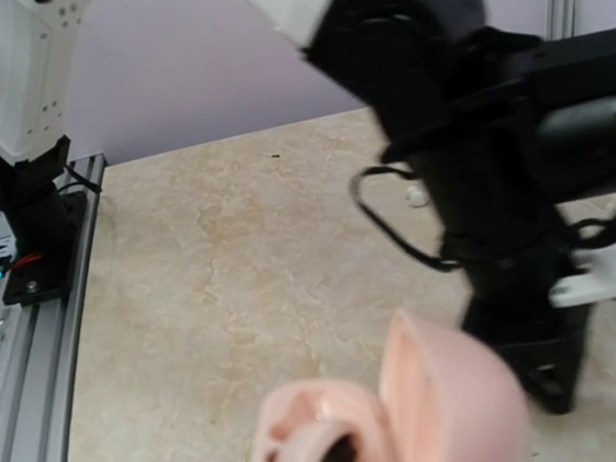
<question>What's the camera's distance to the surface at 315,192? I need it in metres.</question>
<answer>0.608</answer>
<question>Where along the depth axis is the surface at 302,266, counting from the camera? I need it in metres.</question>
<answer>0.505</answer>
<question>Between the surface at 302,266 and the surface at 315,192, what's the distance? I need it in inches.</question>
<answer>5.0</answer>
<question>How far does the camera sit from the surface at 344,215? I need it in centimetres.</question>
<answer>56.4</answer>
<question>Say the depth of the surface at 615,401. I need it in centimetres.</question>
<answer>33.8</answer>
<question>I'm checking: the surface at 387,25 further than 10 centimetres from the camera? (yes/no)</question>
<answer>yes</answer>
